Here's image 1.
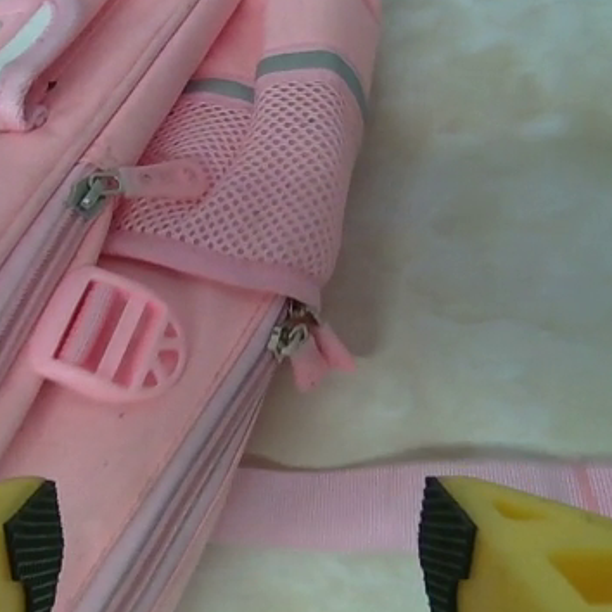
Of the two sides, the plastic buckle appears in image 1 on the left.
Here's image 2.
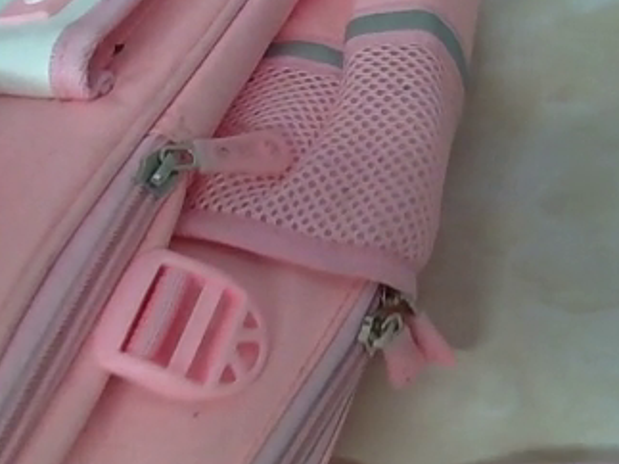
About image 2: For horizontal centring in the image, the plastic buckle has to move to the right.
